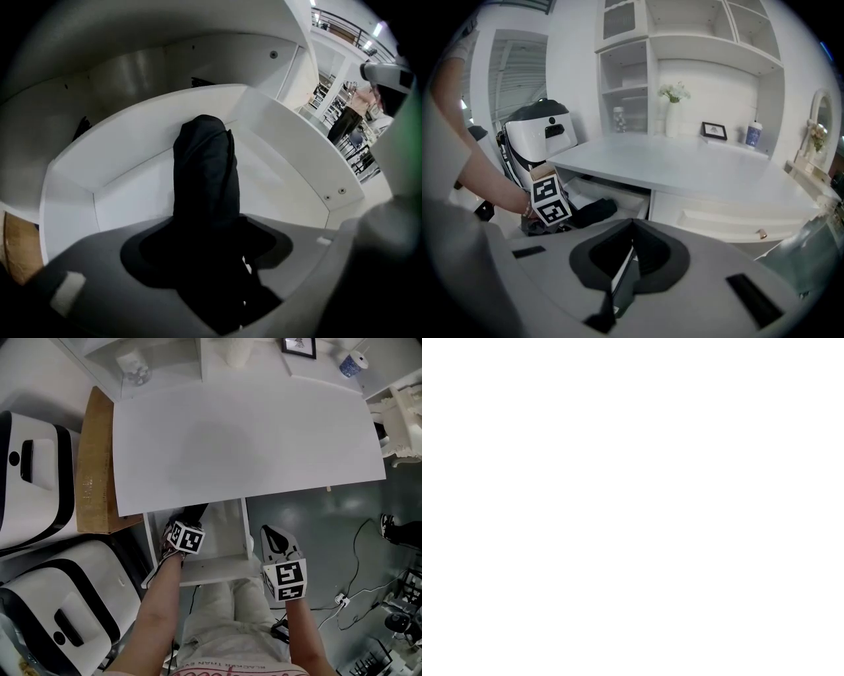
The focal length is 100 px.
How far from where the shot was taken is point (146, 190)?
0.111 metres

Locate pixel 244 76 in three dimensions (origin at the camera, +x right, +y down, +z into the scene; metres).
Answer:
(0.073, -0.191, 0.161)

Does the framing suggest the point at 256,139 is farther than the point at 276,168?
Yes

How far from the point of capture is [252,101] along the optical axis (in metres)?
0.159

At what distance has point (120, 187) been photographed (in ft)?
0.353

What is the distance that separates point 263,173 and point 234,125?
0.112m

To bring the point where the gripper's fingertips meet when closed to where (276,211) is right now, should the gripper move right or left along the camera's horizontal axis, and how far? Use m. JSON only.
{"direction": "right", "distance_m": 0.080}

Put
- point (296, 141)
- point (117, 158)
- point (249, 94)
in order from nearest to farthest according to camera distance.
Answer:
1. point (117, 158)
2. point (296, 141)
3. point (249, 94)

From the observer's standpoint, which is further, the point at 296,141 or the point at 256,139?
the point at 256,139

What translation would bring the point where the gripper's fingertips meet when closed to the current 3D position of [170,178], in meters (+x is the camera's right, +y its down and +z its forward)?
(-0.059, -0.038, 0.013)

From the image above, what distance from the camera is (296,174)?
0.469 ft

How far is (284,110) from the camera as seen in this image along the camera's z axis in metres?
0.123

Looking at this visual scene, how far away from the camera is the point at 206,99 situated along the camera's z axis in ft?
0.418

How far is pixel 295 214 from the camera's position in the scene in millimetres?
107

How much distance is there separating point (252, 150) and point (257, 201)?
0.278 feet

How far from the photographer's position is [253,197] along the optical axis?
119 mm

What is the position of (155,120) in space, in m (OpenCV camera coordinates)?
(-0.064, -0.055, 0.104)

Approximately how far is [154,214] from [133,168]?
0.235 ft

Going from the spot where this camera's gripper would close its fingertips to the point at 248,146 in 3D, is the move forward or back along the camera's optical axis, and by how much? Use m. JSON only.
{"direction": "forward", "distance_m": 0.053}

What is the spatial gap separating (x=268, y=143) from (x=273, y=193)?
0.326 ft

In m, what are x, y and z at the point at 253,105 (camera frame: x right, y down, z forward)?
(0.083, -0.115, 0.161)

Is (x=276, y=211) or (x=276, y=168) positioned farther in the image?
(x=276, y=168)

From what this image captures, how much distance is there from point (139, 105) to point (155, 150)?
67 mm

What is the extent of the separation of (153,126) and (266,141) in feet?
0.626

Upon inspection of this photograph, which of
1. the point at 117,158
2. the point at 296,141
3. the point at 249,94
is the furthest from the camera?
the point at 249,94

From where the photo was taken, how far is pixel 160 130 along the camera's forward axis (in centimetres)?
11.7

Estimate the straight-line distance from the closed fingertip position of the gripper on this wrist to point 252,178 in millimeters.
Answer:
69
